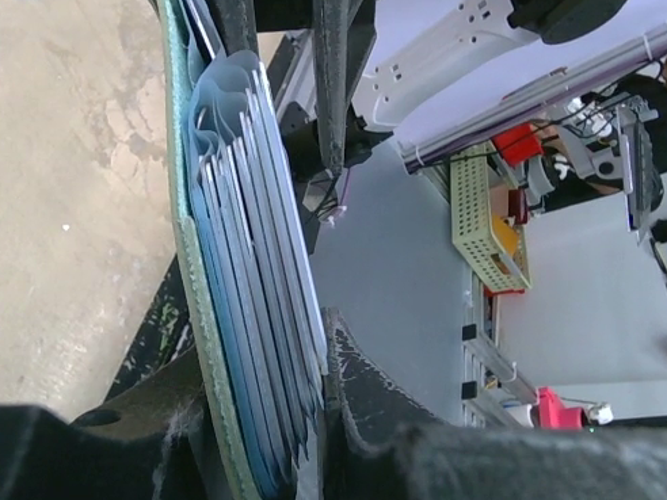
What is the depth value of the surface at column 204, row 214?
3.3 inches
The surface at column 240, row 254 — depth?
3.3 inches
What's the z-distance of the surface at column 57, row 384 from the camera?
15.0 inches
Depth reading at the surface at column 255, row 96?
3.7 inches
Would you say the surface at column 616, row 363 lies more than 70 inches from where the camera is? True or false?
true
need distance the surface at column 159, row 83 to the surface at column 204, row 214
20.9 inches
